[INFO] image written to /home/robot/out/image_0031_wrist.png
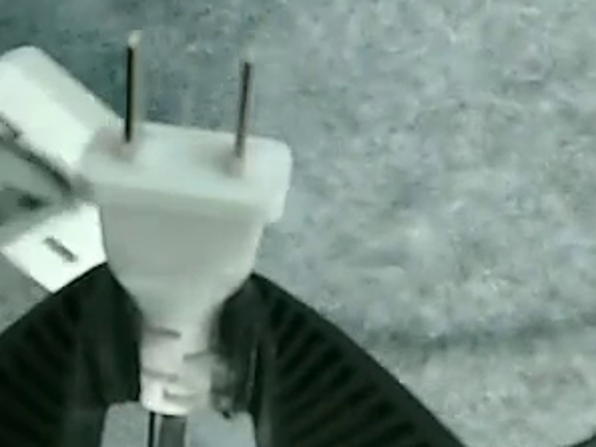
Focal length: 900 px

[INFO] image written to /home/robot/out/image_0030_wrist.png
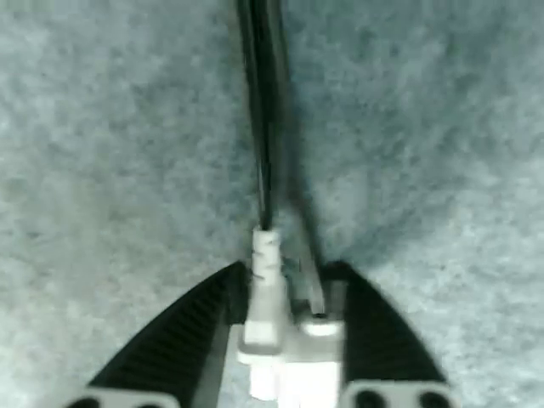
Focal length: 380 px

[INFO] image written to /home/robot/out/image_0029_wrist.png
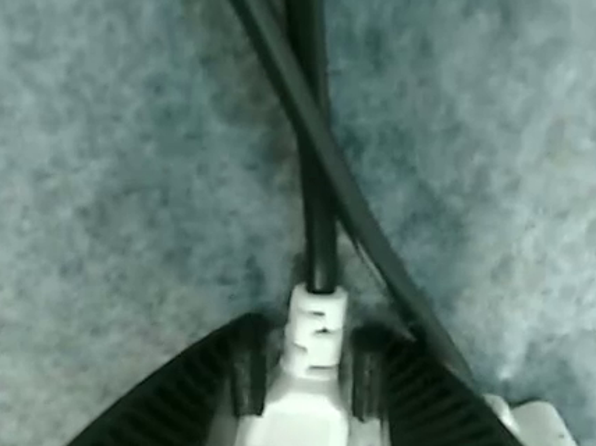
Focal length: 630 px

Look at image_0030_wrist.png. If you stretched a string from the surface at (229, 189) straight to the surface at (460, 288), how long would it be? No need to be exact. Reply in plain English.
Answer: The straight-line distance between the surface at (229, 189) and the surface at (460, 288) is 3 inches.
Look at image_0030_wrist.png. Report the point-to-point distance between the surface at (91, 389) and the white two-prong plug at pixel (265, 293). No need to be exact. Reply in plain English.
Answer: Straight-line distance, the surface at (91, 389) to the white two-prong plug at pixel (265, 293): 2 inches.
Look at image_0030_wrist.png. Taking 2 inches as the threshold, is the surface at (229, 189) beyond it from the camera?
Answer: Yep
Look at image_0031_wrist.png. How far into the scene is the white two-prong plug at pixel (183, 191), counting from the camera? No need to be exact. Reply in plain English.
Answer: The camera is separated from the white two-prong plug at pixel (183, 191) by 4 inches.
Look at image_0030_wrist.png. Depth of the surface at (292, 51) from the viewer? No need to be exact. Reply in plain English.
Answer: The surface at (292, 51) appears at a camera distance of 4 inches.
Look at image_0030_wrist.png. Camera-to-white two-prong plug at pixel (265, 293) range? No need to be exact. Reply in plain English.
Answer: The white two-prong plug at pixel (265, 293) sits 4 inches from the camera.
